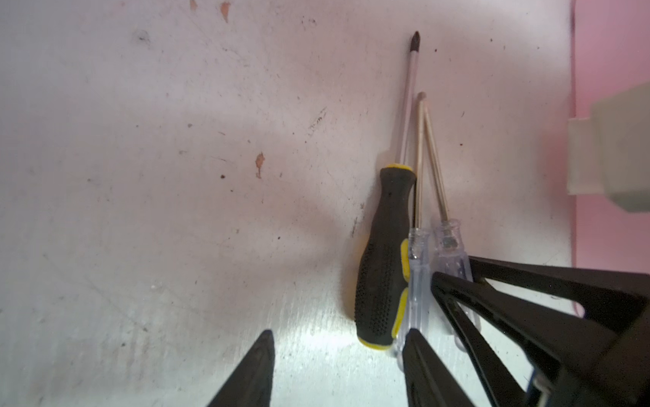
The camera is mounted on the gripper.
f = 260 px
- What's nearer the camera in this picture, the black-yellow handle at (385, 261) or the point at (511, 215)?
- The black-yellow handle at (385, 261) is closer.
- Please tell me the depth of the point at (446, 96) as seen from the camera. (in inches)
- That's 6.0 inches.
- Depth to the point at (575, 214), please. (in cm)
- Close to 19.7 centimetres.
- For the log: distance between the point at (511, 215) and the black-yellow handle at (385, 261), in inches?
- Just about 4.6 inches.
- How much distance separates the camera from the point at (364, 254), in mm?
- Roughly 129 millimetres.
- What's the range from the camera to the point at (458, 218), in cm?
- That's 15.9 centimetres.
